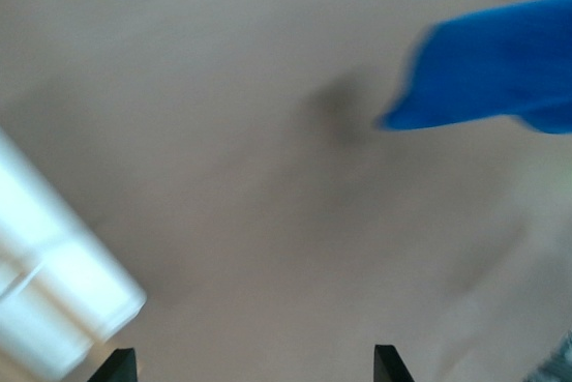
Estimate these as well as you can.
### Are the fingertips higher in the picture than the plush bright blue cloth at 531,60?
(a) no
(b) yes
a

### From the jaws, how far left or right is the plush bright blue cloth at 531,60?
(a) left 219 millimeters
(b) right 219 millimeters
b

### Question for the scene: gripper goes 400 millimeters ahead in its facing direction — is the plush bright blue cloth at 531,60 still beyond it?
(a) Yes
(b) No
b

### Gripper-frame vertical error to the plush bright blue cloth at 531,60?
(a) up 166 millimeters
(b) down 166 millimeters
a

